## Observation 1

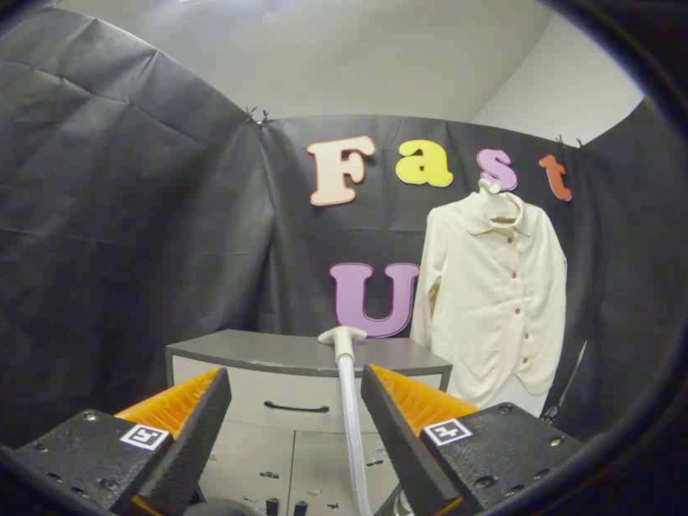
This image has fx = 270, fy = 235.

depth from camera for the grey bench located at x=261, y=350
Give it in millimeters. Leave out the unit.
497
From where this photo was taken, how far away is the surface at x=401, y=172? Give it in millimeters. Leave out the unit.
1002
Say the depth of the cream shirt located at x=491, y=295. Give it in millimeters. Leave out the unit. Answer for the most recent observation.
570
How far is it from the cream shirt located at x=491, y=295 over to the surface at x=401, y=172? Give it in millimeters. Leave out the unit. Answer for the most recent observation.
653
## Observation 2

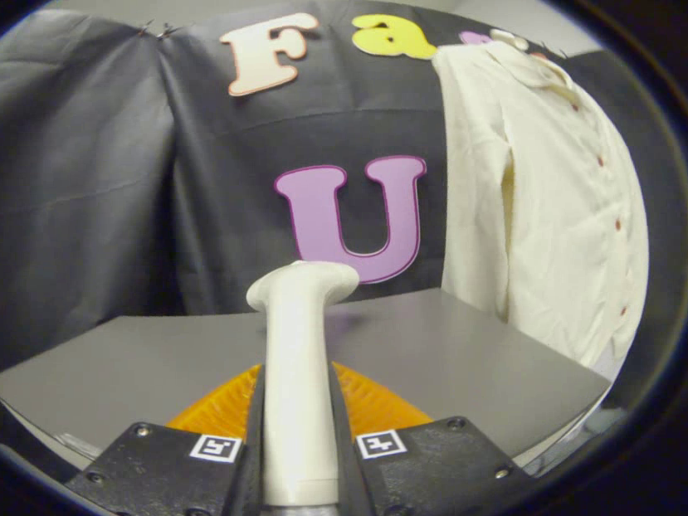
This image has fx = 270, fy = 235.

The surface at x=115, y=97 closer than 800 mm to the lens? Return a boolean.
True
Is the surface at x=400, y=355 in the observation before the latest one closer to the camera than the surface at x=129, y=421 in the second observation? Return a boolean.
False
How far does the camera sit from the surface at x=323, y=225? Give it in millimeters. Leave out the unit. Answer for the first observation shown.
966
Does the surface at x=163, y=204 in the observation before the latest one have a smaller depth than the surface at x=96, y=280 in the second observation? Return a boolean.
False
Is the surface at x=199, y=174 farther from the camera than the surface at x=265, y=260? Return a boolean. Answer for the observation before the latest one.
False
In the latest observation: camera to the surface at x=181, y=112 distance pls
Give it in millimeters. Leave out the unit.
466
